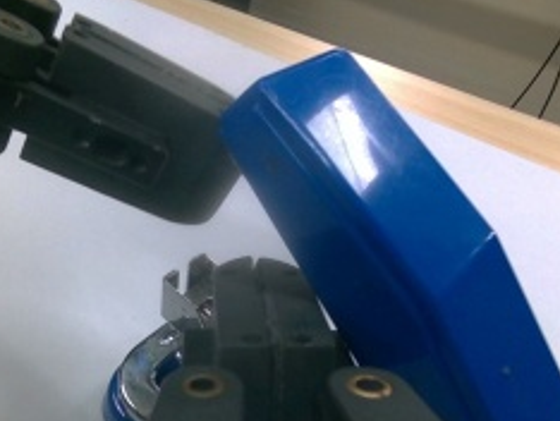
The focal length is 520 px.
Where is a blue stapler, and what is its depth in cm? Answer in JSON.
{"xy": [386, 259], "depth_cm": 6.9}
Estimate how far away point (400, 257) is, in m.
0.07
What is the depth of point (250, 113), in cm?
7.4
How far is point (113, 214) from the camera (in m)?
0.21
